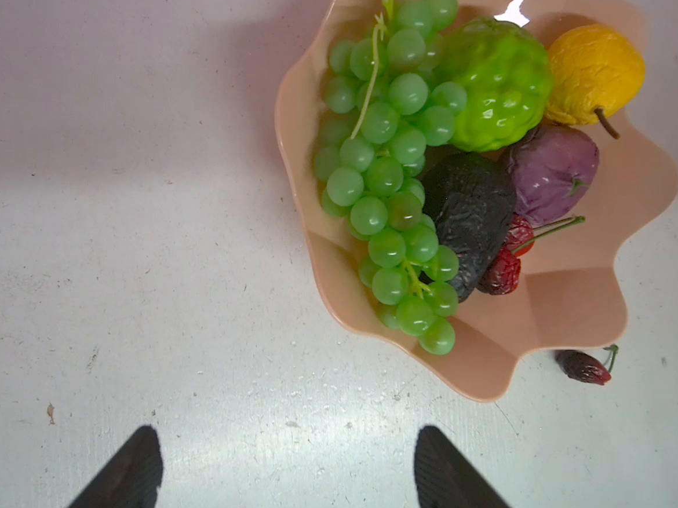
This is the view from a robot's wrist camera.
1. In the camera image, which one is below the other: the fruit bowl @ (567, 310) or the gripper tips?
the gripper tips
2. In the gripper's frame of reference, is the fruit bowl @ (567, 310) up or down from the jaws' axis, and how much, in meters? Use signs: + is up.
-0.062
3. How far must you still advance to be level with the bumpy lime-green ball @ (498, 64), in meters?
0.155
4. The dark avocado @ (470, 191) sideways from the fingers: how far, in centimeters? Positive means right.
+10.8
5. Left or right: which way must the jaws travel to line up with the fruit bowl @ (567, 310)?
right
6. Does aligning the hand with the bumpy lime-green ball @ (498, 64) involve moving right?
yes
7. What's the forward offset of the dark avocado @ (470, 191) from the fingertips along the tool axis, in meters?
0.145
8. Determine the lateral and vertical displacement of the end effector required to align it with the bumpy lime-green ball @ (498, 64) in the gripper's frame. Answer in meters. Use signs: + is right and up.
+0.114, +0.070
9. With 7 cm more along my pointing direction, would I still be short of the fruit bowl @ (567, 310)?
yes
